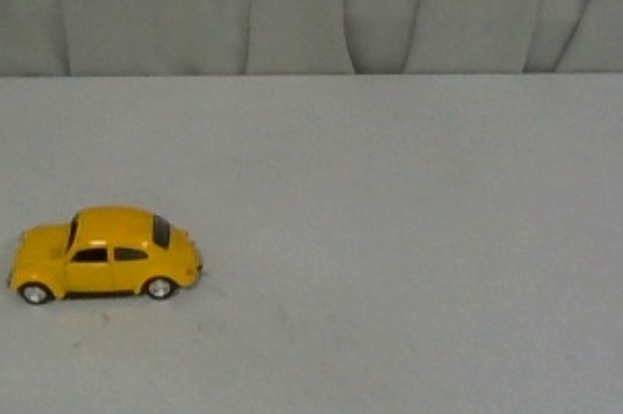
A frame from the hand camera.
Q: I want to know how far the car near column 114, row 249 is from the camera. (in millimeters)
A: approximately 424 millimeters
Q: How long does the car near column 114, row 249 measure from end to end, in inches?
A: approximately 4 inches
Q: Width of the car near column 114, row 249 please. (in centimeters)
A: approximately 5 centimeters
